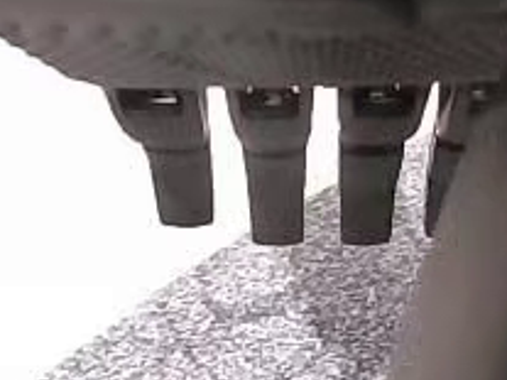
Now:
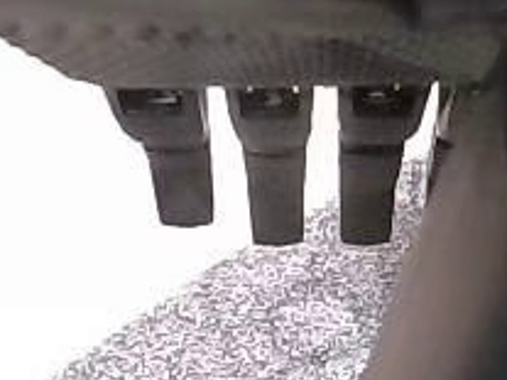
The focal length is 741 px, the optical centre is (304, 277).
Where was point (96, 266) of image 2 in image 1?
[45, 287]
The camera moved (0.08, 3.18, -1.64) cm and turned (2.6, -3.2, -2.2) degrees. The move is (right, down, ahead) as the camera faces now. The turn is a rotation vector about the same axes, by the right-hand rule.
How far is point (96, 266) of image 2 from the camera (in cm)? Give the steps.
Same point in image 1: (45, 287)
Lens distortion: small
Without the rotation = (45, 287) rotated by (-2.6, 3.2, 2.2) degrees = (89, 311)
Parallax in y = 311 - 266 = 45 px
Pixels from centre = 311 - 277 = 34 px
Depth = (focal length · move down - pixels from centre · move ahead) / parallax = (741 · 3.18 - 34 · (-1.64)) / 45 = (2356.38 - (-55.76)) / 45 = 2412.14 / 45 = 53.6 cm
